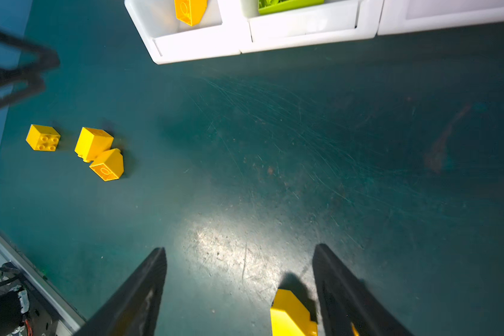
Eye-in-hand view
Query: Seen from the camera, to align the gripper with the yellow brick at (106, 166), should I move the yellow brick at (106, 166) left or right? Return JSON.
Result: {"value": "right"}
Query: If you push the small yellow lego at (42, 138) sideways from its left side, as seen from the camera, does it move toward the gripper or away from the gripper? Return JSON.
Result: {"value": "toward the gripper"}
